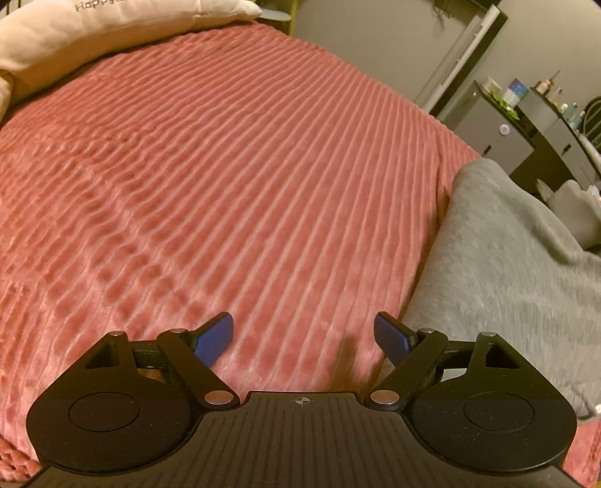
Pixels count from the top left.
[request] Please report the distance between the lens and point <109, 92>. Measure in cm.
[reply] ~23.6 centimetres.
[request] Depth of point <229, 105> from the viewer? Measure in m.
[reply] ~0.283 metres.
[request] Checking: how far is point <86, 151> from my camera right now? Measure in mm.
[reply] ~195 millimetres.
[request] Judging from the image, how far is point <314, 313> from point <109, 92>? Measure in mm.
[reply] ~335 millimetres.
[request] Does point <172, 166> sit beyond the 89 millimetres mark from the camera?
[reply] Yes.
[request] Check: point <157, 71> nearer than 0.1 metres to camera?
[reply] No.
